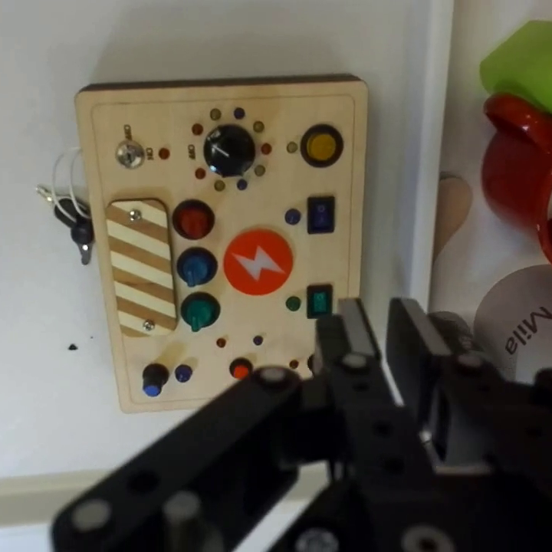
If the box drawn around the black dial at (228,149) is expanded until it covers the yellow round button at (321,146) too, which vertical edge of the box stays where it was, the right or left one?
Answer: left
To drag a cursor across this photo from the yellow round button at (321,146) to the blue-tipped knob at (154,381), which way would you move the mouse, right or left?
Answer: left
